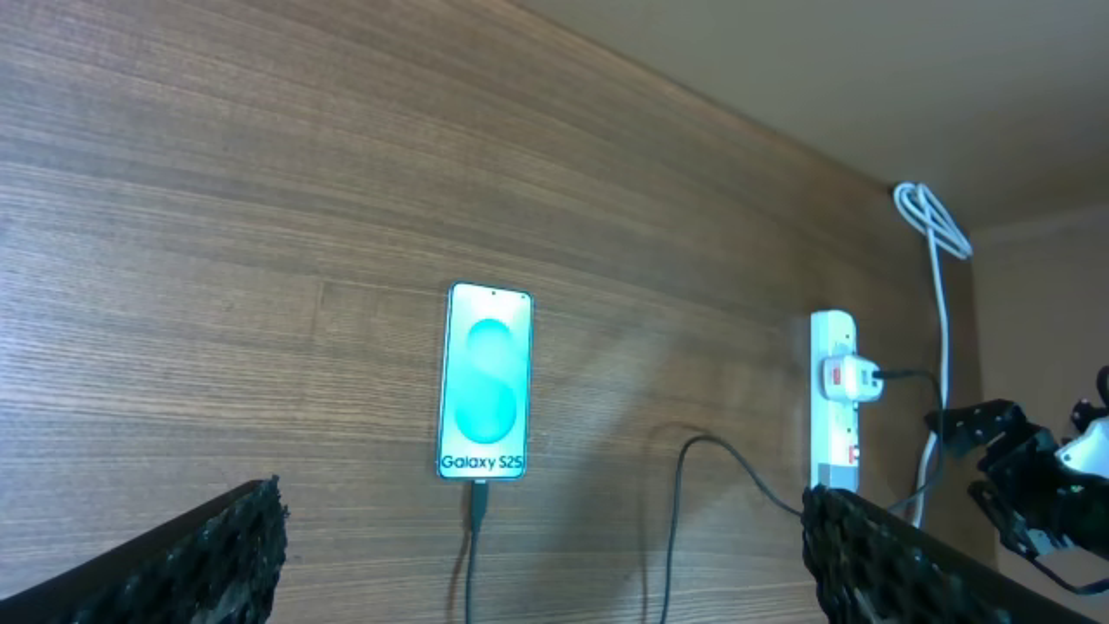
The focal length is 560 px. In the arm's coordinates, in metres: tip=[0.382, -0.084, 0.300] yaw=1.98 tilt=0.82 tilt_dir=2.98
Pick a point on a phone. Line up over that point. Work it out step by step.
Phone: pixel (487, 345)
Going straight down, the gripper lands at: (307, 446)
Error right in the picture ≈ 0.123 m
Error up in the picture ≈ 0.077 m
Picture right, in the arm's axes = (cos(yaw), sin(yaw)) = (cos(1.98), sin(1.98)) = (-0.398, 0.917)
Picture up, in the arm's axes = (-sin(yaw), cos(yaw)) = (-0.917, -0.398)
Move = error right × picture right + error up × picture up = 0.123 × (-0.398, 0.917) + 0.077 × (-0.917, -0.398) = (-0.120, 0.082) m
Goal = tip + move = (0.382, -0.084) + (-0.120, 0.082) = (0.262, -0.002) m
Distance to move = √((-0.120)² + 0.082²) = 0.145 m
Already lined up (within 0.02 m)? 0.145 ≥ 0.02, so no
